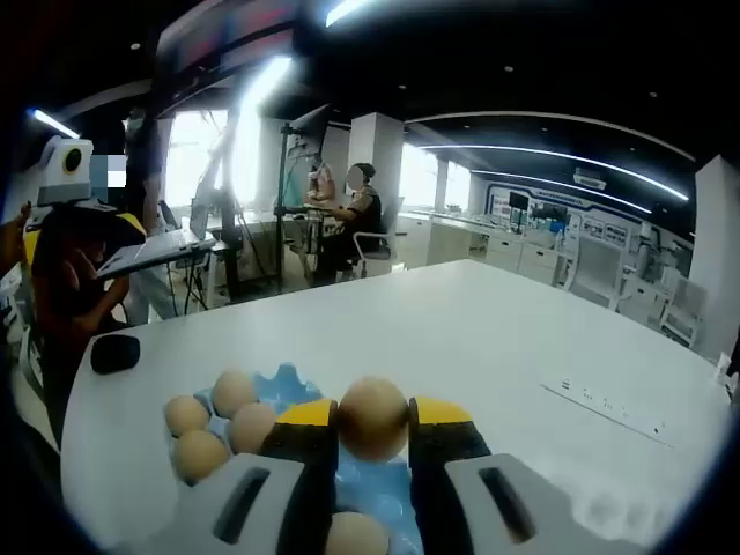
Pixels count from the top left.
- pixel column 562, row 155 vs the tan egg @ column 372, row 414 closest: The tan egg @ column 372, row 414.
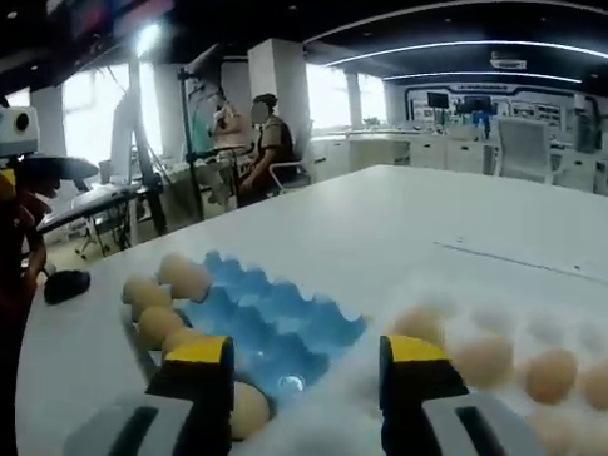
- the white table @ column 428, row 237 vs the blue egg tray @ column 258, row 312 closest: The blue egg tray.
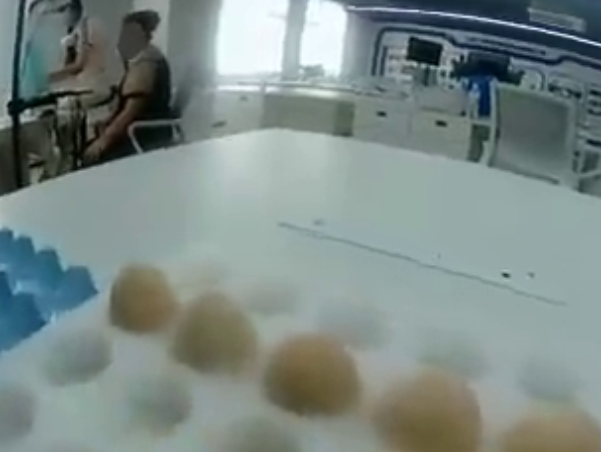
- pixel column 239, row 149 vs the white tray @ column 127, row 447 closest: The white tray @ column 127, row 447.
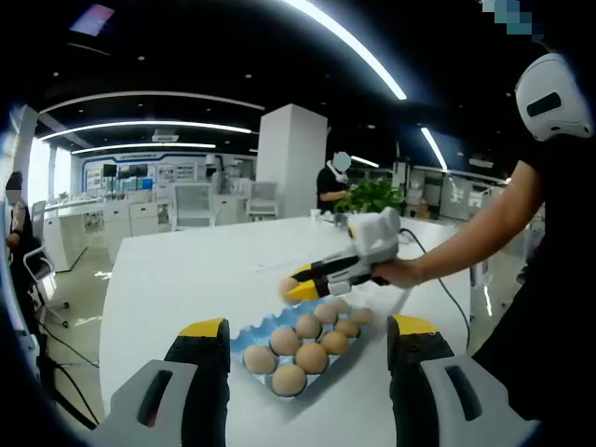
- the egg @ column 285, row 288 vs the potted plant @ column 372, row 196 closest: The egg.
